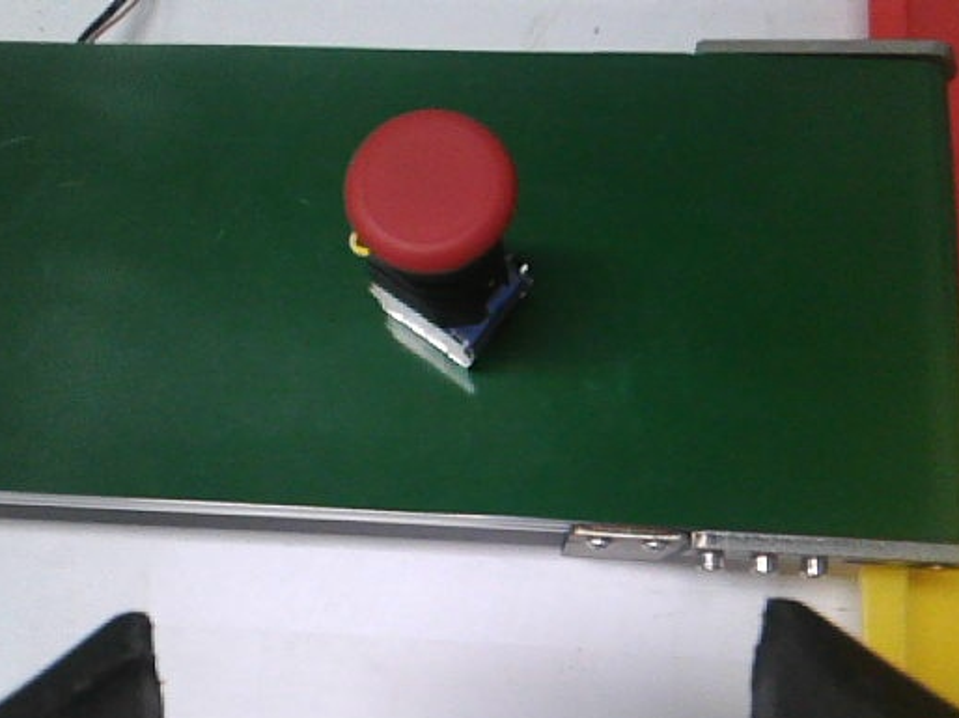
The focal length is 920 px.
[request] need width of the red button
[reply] Approximately 1.5 in
